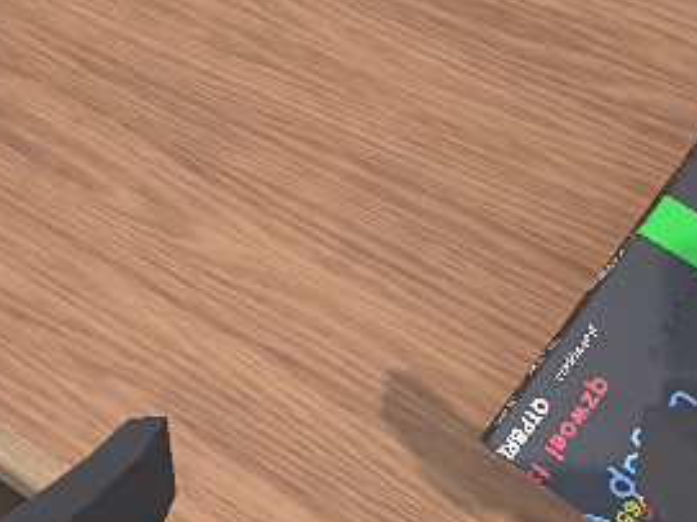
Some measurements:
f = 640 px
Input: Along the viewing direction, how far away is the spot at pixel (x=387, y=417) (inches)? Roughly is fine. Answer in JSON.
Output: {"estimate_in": 9}
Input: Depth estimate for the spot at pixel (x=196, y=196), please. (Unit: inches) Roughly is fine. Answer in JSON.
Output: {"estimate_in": 11}
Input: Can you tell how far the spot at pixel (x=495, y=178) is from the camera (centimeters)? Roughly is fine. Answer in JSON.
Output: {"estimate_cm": 25}
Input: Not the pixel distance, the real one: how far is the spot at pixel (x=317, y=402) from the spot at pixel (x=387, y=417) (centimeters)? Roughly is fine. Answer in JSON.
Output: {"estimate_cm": 3}
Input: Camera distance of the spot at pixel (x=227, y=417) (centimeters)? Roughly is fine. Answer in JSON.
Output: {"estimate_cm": 25}
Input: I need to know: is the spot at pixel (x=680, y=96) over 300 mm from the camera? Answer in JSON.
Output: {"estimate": false}
